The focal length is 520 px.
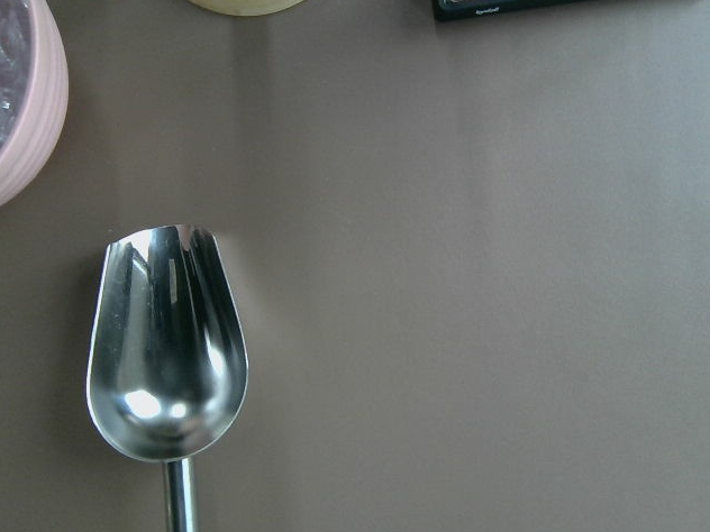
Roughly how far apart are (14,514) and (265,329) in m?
0.21

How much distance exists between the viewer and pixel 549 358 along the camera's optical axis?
35.3 centimetres

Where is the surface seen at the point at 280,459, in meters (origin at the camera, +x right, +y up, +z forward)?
(-0.050, -0.130, 0.349)

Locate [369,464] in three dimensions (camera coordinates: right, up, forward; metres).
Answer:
(0.009, -0.134, 0.350)

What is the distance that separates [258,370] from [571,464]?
0.22 meters

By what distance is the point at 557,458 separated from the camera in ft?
1.16

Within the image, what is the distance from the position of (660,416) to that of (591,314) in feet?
0.28

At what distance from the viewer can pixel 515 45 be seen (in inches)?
14.00

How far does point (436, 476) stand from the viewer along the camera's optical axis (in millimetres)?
351

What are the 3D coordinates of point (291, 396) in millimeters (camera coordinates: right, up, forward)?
(-43, -88, 350)

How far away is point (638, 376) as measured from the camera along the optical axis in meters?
0.35

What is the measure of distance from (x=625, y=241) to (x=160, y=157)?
1.055 ft

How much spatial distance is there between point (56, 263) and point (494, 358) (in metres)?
0.30

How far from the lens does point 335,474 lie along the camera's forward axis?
0.35m

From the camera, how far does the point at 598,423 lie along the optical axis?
1.157 ft

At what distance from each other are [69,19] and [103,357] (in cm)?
22.9

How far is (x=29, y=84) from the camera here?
257 mm

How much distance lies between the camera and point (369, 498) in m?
0.35
